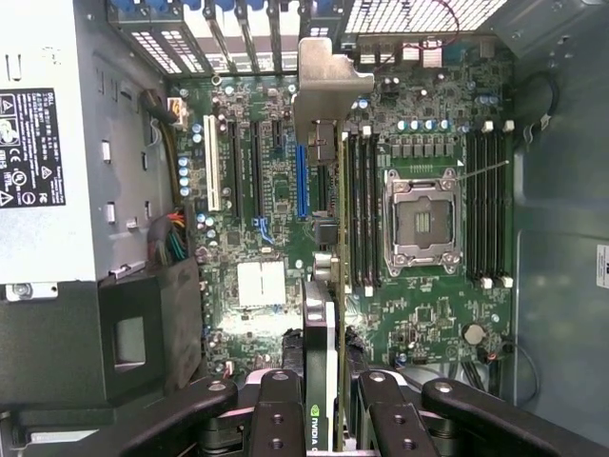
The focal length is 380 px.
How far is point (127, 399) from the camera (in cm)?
23.2
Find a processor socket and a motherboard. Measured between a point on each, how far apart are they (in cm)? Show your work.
Processor socket: at (422, 208), depth ≈ 36.1 cm
Motherboard: at (428, 138), depth ≈ 35.7 cm
Difference across the image ≈ 6.7 cm
Depth difference = 36.1 − 35.7 = 0.4 cm
Straight-line distance = √(difference across the image² + depth difference²) = √(6.7² + 0.4²) = 6.7 cm
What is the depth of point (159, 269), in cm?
26.8
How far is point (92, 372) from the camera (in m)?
0.21
